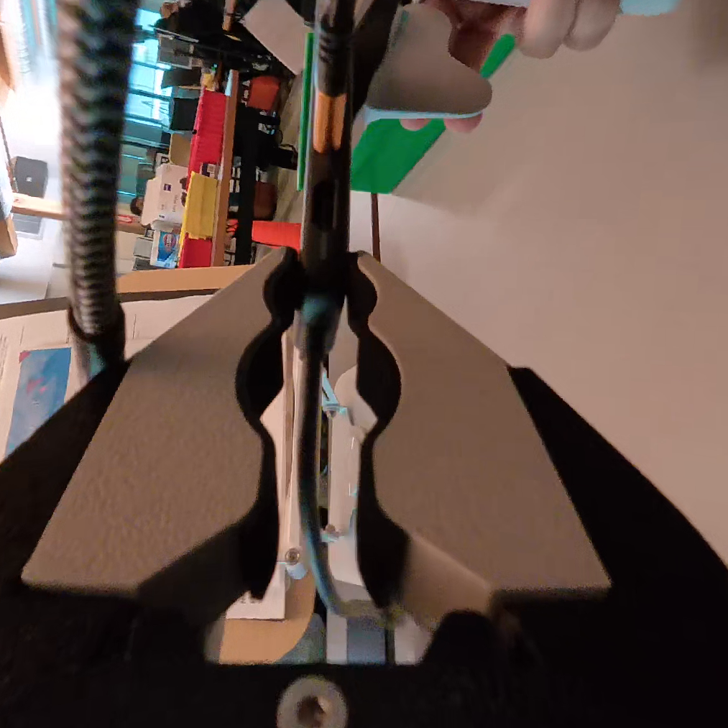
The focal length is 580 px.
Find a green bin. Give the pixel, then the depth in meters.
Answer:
(382, 150), 0.548 meters

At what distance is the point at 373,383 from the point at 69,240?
0.06m

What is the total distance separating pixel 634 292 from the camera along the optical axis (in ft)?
1.01

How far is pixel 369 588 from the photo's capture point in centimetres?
8.2

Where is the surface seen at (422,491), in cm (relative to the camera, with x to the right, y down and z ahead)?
(0.7, 1.6, 7.8)

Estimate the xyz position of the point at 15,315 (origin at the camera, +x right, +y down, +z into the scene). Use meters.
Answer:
(-0.366, -0.054, 0.574)

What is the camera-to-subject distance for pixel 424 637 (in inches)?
18.42

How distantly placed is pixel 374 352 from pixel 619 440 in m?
0.24

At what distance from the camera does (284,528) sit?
46.2 cm

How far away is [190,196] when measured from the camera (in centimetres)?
209.6

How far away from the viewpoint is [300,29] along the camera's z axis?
325.7 cm

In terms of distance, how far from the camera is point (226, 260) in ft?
7.35

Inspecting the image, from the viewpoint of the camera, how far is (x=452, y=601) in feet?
0.23

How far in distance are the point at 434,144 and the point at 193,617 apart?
0.54 metres
